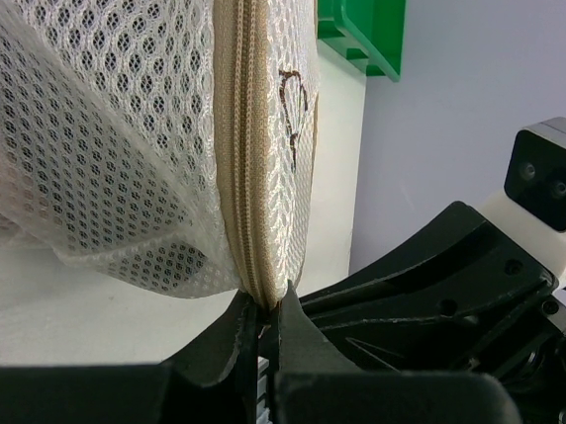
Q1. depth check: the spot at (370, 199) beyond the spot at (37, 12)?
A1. yep

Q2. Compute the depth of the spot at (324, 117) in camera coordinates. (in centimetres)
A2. 54.4 centimetres

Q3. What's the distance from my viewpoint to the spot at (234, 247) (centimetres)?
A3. 11.2 centimetres

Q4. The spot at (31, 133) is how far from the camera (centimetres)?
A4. 13.2 centimetres

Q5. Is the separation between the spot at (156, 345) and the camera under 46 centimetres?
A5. yep

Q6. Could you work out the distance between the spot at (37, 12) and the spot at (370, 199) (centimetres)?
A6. 71.6 centimetres

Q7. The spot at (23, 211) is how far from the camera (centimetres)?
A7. 14.9 centimetres

